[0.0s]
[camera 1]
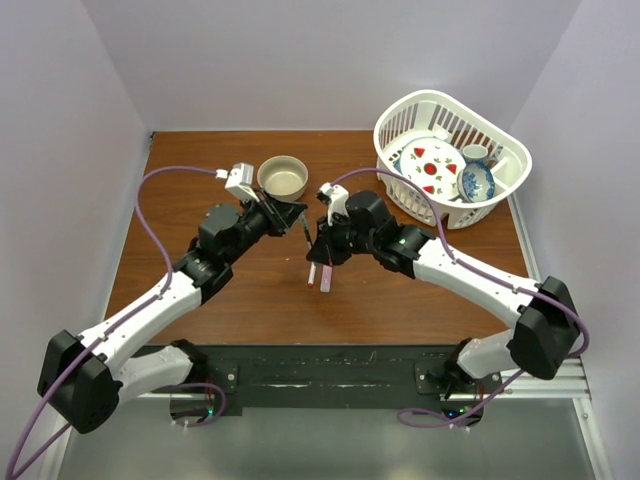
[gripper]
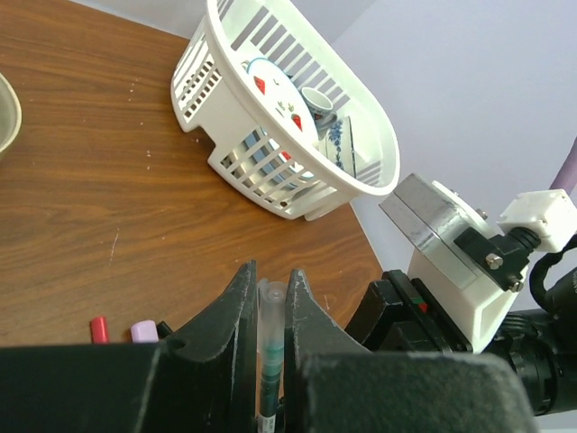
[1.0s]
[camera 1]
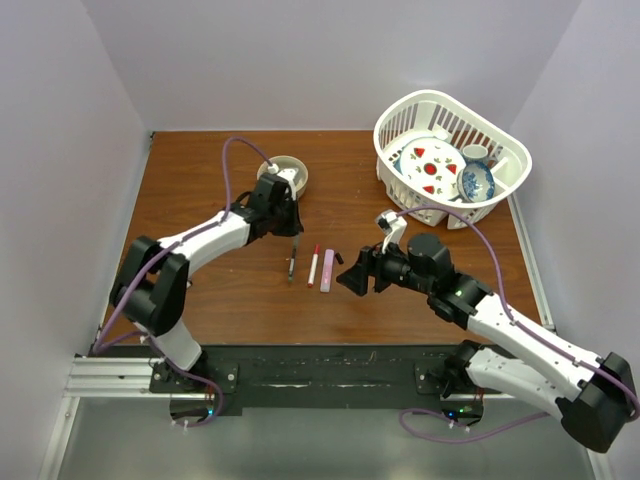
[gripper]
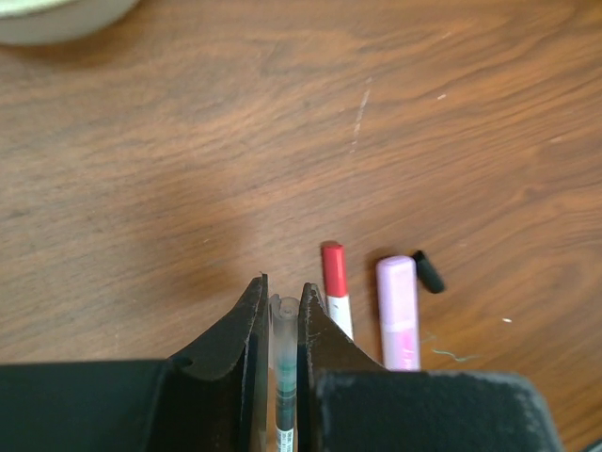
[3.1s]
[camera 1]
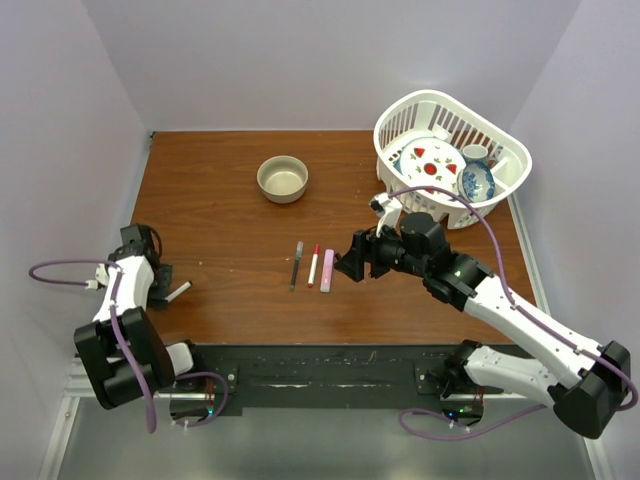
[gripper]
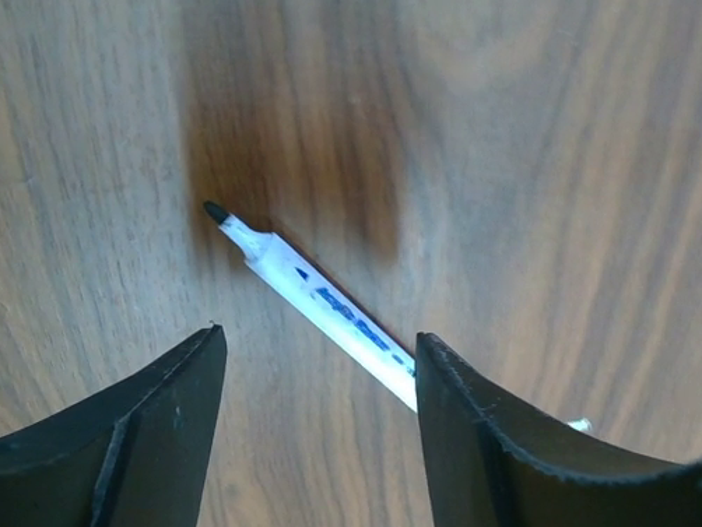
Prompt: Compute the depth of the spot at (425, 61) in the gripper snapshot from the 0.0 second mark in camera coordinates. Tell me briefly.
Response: Roughly 0.717 m from the viewpoint.

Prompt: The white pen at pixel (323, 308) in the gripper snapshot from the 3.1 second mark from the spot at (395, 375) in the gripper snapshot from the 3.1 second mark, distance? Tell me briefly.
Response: They're about 0.035 m apart.

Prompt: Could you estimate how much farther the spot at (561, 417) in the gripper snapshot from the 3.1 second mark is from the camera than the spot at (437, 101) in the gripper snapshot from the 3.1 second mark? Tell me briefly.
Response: Estimated 0.059 m.

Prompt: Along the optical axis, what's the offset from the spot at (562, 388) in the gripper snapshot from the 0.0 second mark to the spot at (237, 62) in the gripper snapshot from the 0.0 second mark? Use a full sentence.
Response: The spot at (237, 62) in the gripper snapshot from the 0.0 second mark is 0.227 m farther back.

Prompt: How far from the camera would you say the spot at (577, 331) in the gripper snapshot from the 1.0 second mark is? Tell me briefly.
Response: Roughly 0.307 m.

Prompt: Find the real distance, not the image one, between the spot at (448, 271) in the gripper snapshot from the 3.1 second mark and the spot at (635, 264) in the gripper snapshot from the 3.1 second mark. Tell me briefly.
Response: They're about 0.065 m apart.

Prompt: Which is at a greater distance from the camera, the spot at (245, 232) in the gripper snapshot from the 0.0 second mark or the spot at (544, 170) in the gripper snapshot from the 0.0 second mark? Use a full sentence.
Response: The spot at (544, 170) in the gripper snapshot from the 0.0 second mark lies farther out.

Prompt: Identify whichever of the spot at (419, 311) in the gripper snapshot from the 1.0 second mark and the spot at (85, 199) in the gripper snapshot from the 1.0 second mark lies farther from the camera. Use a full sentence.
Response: I think the spot at (419, 311) in the gripper snapshot from the 1.0 second mark.

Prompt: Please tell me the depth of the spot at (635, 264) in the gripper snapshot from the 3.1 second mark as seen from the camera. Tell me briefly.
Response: About 0.184 m.

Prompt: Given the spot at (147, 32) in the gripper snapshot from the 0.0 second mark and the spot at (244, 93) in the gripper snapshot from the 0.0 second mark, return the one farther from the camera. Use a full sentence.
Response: The more distant is the spot at (147, 32) in the gripper snapshot from the 0.0 second mark.

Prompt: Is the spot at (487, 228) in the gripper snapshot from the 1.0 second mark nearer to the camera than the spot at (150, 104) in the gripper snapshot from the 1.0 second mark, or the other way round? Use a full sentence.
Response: The spot at (150, 104) in the gripper snapshot from the 1.0 second mark is closer.

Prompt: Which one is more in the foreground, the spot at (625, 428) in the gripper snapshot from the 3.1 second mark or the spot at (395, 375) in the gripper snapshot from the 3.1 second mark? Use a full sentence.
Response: The spot at (395, 375) in the gripper snapshot from the 3.1 second mark is in front.

